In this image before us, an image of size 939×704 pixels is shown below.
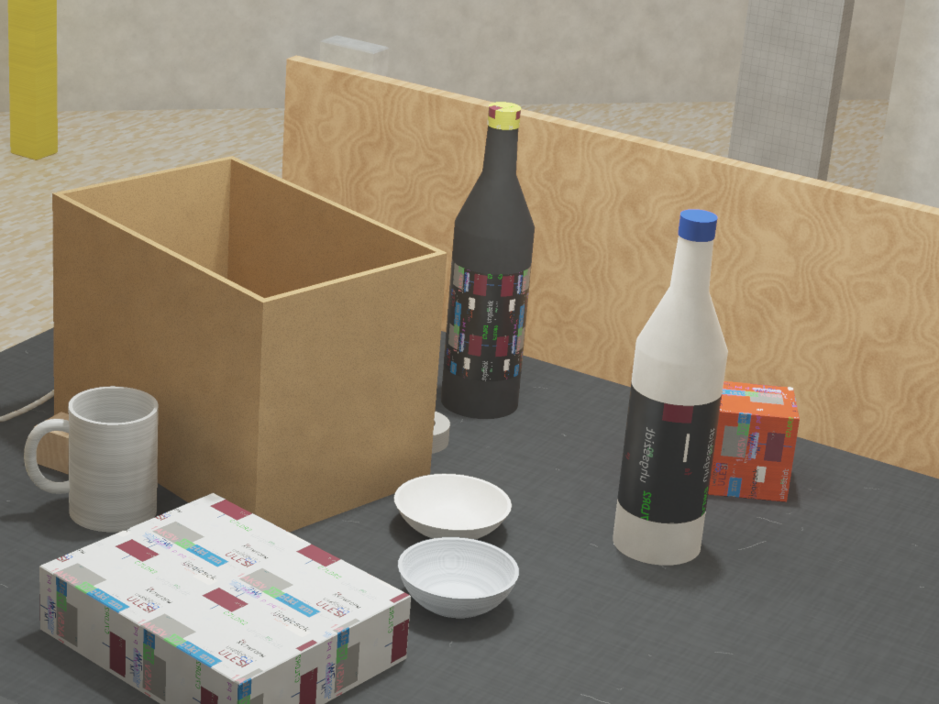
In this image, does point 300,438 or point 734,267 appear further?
point 734,267

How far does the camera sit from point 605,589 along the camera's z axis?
165.8 centimetres

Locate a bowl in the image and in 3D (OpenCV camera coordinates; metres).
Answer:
[452,506], at (-0.015, 0.135, 1.758)

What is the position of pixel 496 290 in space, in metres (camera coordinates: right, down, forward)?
(0.025, -0.058, 1.884)

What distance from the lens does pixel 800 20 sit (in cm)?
338.6

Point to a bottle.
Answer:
(673, 410)

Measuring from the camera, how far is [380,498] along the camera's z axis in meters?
1.773

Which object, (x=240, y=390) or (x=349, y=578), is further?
(x=240, y=390)

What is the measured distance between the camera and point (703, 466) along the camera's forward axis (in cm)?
167.8

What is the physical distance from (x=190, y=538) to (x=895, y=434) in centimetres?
84.6

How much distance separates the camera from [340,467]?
5.654ft

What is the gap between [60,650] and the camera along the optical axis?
1515 mm

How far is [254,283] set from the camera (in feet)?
6.323

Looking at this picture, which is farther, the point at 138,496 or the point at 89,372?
the point at 89,372

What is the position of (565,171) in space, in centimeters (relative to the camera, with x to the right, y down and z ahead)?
(10.4, -19.6, 219.2)

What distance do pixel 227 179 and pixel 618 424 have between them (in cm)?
44.3

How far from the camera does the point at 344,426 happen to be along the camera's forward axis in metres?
1.709

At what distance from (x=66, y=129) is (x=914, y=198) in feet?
6.989

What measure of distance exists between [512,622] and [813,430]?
64.8cm
